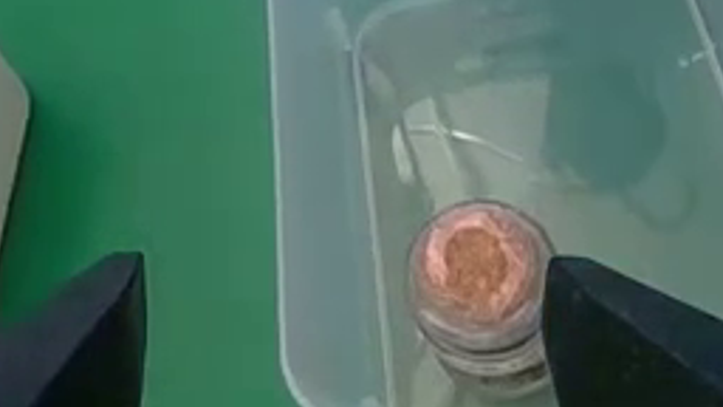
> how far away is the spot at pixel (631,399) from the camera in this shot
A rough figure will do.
9 cm
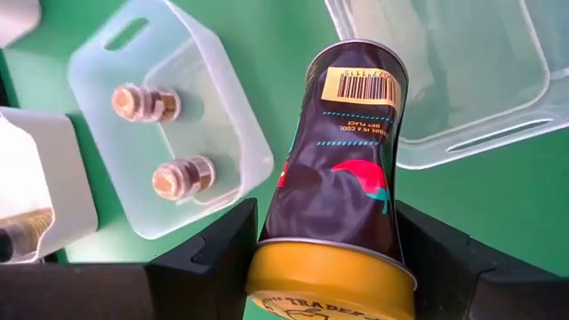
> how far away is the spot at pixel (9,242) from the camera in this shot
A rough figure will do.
35 cm
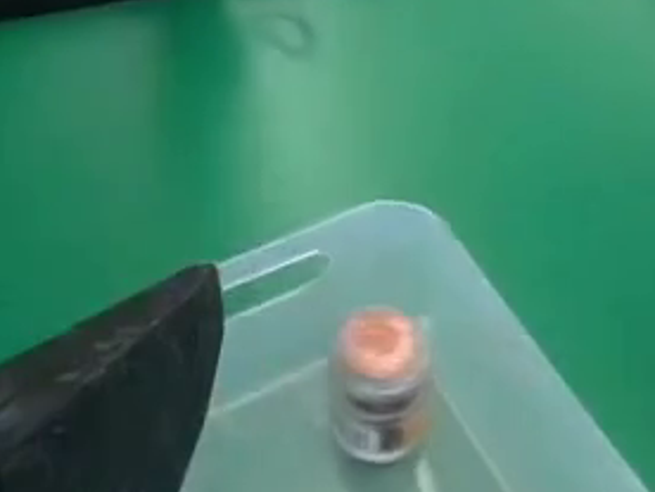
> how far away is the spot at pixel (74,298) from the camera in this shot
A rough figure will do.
39 cm
